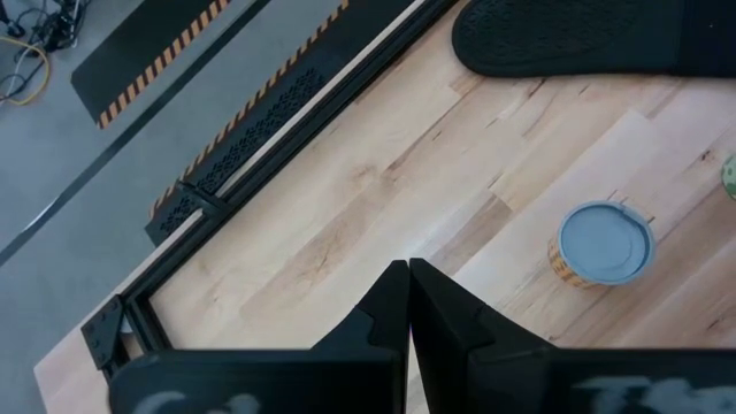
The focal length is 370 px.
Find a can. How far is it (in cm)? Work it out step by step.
Location: (602, 243)
Opposite edges: (597, 201), (604, 285)
Size in pixels = √((604 - 597)² + (285 - 201)²) = 84 px
Actual size ≈ 6.6 cm
Distance = focal length · actual size / size in pixels = 370 · 6.6 / 84 = 29.1 cm
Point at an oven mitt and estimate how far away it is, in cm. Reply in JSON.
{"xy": [520, 38], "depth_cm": 39.0}
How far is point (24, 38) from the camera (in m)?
2.366
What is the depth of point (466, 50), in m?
0.407
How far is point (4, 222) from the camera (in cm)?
199.2
